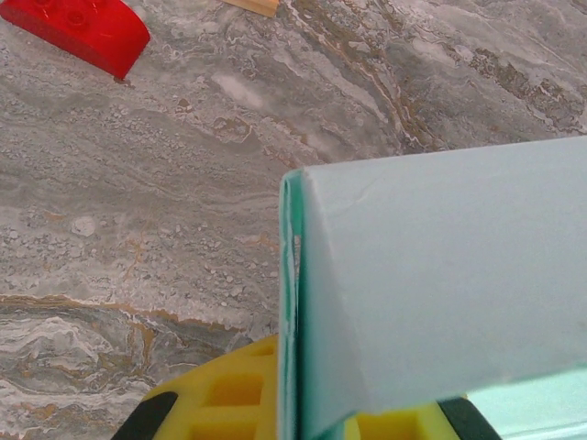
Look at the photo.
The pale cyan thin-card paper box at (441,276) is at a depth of 71 mm.
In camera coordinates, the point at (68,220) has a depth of 176 mm.
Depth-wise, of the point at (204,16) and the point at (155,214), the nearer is the point at (155,214).
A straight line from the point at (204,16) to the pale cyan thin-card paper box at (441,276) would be 220 mm long.
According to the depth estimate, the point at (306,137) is 225 mm from the camera.
